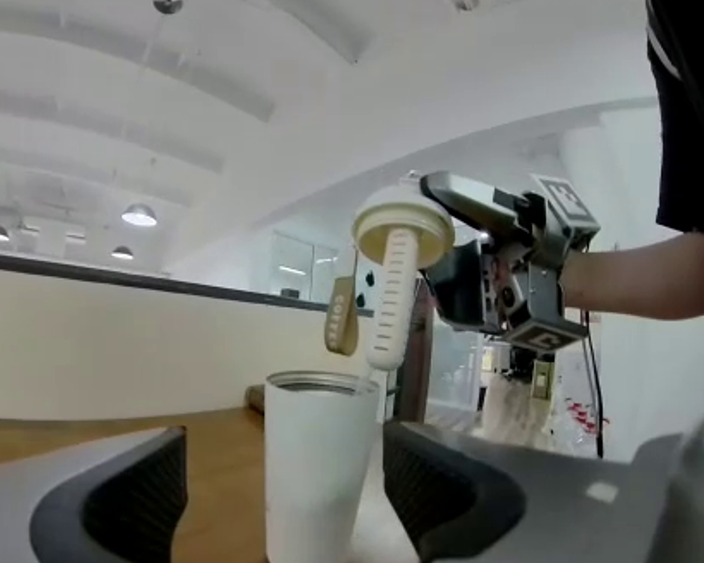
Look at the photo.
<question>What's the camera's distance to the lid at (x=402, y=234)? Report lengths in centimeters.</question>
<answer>19.0</answer>
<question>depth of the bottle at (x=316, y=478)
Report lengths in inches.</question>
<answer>5.3</answer>
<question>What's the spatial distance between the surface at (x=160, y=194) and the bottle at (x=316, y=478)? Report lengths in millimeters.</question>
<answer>5381</answer>
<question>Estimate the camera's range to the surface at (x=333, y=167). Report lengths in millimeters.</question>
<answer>2389</answer>
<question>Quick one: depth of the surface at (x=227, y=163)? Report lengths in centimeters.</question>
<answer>381.0</answer>
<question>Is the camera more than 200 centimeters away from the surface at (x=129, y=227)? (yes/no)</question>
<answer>yes</answer>
